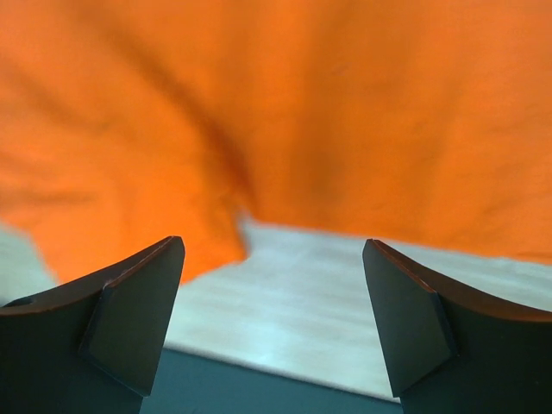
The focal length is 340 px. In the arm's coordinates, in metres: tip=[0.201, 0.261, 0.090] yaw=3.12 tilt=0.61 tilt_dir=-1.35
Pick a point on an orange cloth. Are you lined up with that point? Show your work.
Orange cloth: pixel (392, 120)
Spot straight below the gripper: (291, 201)
Gap right in the picture ≈ 0.059 m
Gap up in the picture ≈ 0.053 m
Picture right, in the arm's axes = (cos(yaw), sin(yaw)) = (cos(3.12), sin(3.12)) = (-1.000, 0.022)
Picture up, in the arm's axes = (-sin(yaw), cos(yaw)) = (-0.022, -1.000)
Move = gap right × picture right + gap up × picture up = 0.059 × (-1.000, 0.022) + 0.053 × (-0.022, -1.000) = (-0.060, -0.052) m
Goal = tip + move = (0.201, 0.261) + (-0.060, -0.052) = (0.141, 0.209) m
Distance to move = √((-0.060)² + (-0.052)²) = 0.079 m
Lined up (within 0.02 m)? 0.079 ≥ 0.02, so no
